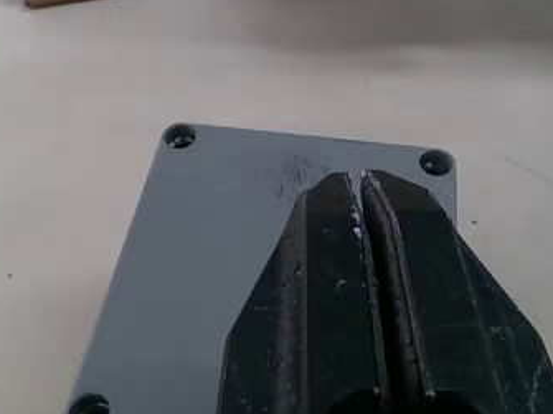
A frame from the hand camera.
the flat grey lid at pixel (261, 208) distance from viewpoint: 14.3 cm
pixel (548, 202) camera depth: 20.5 cm
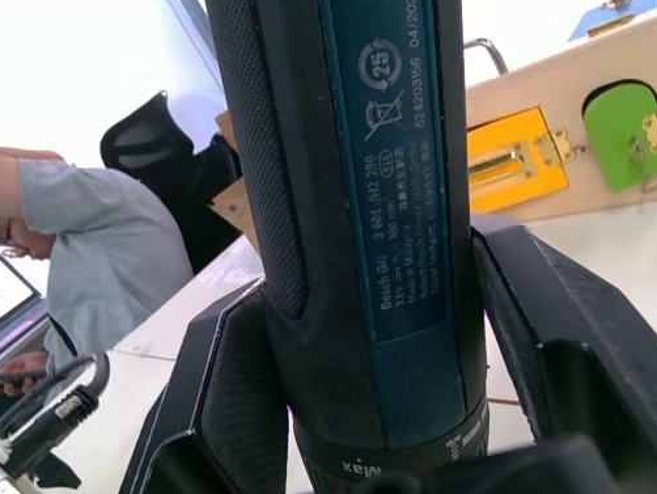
the seated person at pixel (66, 248) distance from viewpoint: 95.9 cm
pixel (374, 412) camera depth: 7.7 cm
